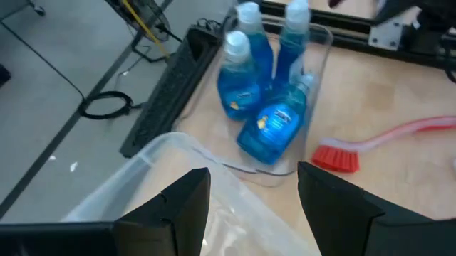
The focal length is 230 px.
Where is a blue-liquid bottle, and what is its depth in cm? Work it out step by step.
Position in the image: (295, 34)
Endpoints: (280, 43), (304, 47)
Span in the image = √((304 − 280)² + (47 − 43)²) = 24 px
Real span ≈ 3.4 cm
Distance from the camera = focal length × real span ÷ span in the image = 230 × 3.4 ÷ 24 = 32.6 cm
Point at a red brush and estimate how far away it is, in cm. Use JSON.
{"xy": [335, 156], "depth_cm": 33.8}
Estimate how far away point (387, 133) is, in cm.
36.0
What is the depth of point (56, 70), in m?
1.766
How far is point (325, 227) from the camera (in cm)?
8.0
